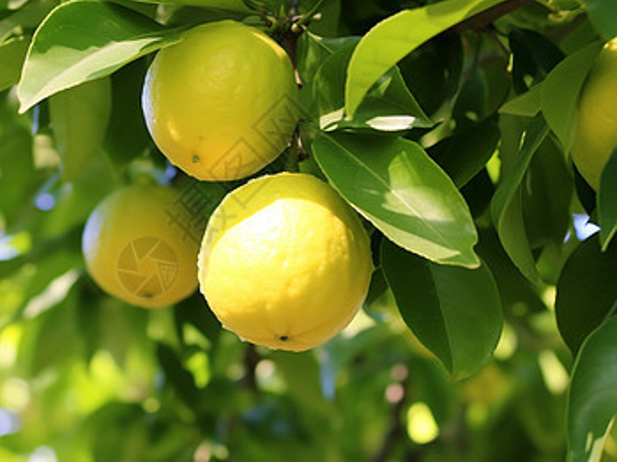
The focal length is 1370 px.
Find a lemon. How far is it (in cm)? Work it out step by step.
Position in the image: (285, 262)
Edge pixels: (273, 176), (297, 349)
Apparent size = √((297 − 273)² + (349 − 176)²) = 175 px
Actual size ≈ 7.4 cm
Distance = focal length × actual size ÷ apparent size = 1370 × 7.4 ÷ 175 = 57.9 cm
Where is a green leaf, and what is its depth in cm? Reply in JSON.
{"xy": [416, 34], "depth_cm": 53.6}
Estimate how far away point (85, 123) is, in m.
0.718
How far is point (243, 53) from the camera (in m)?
0.593
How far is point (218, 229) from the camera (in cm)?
59.8
